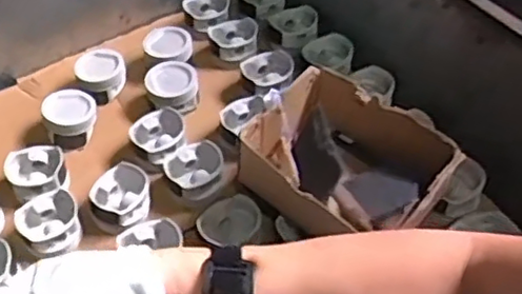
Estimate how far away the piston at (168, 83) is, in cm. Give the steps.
Edges: (144, 86), (199, 86)
Real span ~ 8.2 cm
Apparent span = 199 - 144 = 55 px
Focal length ~ 660 px
Depth = focal length * real span / apparent span = 660 * 8.2 / 55 = 98.4 cm
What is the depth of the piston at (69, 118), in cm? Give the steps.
Edges: (68, 88), (68, 149)
Real span ~ 8.8 cm
Apparent span = 149 - 88 = 61 px
Depth = focal length * real span / apparent span = 660 * 8.8 / 61 = 95.2 cm
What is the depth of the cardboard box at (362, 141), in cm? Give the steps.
Edges: (262, 112), (423, 225)
Real span ~ 23.1 cm
Apparent span = sqrt((423 - 262)**2 + (225 - 112)**2) = 197 px
Depth = focal length * real span / apparent span = 660 * 23.1 / 197 = 77.4 cm
